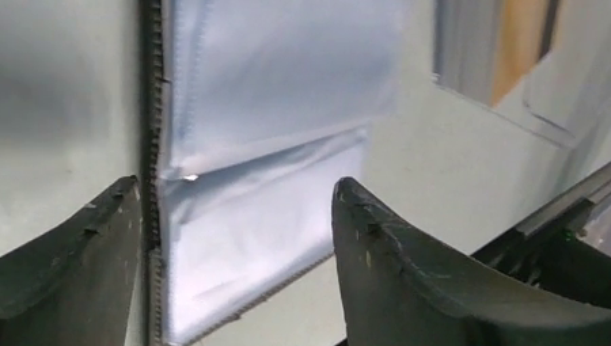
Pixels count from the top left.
Prompt: What is the distance between the camera and the spot at column 598, row 61?
[A] 1.00 metres [B] 0.45 metres
Response: B

Prompt: How far away from the viewer does the spot at column 541, row 92 sit?
[A] 0.39 metres [B] 0.12 metres [C] 0.72 metres [D] 0.21 metres
Response: A

Prompt: Between the spot at column 429, row 330 and the spot at column 185, row 270, which is further from where the shot was taken?
[A] the spot at column 429, row 330 [B] the spot at column 185, row 270
Response: B

Prompt: Say whether the spot at column 318, row 63 is located less than 0.1 metres from the camera that shot this.
[A] Yes [B] No
Response: B

Prompt: Judging by depth only, is the spot at column 292, row 240 nearer to the viewer than the spot at column 183, row 23?
[A] Yes [B] No
Response: B

